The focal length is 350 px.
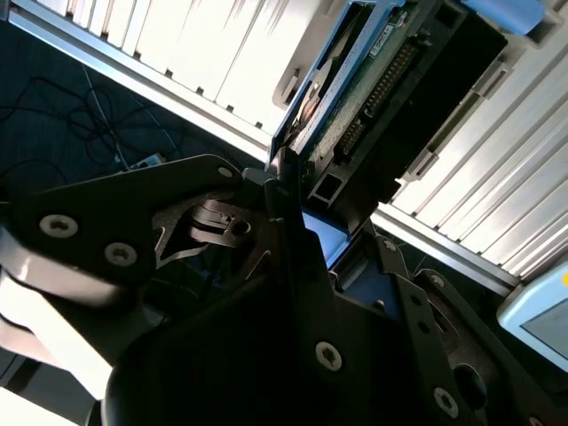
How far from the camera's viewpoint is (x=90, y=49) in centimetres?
39.9

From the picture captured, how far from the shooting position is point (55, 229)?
0.069 metres

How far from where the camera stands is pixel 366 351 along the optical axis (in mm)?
80

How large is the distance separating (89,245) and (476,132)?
0.448 meters

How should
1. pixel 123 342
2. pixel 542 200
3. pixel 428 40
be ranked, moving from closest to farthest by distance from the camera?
pixel 123 342, pixel 428 40, pixel 542 200

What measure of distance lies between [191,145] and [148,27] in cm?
94.3

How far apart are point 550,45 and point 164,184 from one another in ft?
1.456

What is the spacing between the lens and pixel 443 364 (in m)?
0.080

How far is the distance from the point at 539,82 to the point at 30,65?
144.8 cm

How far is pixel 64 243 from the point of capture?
0.220 feet

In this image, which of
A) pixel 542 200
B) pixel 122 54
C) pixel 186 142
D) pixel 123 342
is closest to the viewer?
pixel 123 342

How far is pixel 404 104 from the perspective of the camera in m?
0.118

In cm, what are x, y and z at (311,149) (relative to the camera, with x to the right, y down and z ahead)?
(1.2, -2.6, 15.0)

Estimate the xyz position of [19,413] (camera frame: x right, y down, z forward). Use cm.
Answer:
(-21.0, 16.1, 27.7)

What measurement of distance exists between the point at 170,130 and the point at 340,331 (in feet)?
4.326

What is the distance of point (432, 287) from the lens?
11.9cm

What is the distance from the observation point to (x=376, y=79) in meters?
0.118

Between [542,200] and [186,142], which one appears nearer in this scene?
[542,200]

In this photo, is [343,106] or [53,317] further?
[343,106]

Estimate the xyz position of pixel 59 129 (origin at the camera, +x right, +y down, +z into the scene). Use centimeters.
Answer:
(-83.3, -30.6, 129.5)

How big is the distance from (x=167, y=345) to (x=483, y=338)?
0.090 meters

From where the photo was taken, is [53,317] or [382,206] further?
[382,206]

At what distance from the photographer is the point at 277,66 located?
0.393 meters
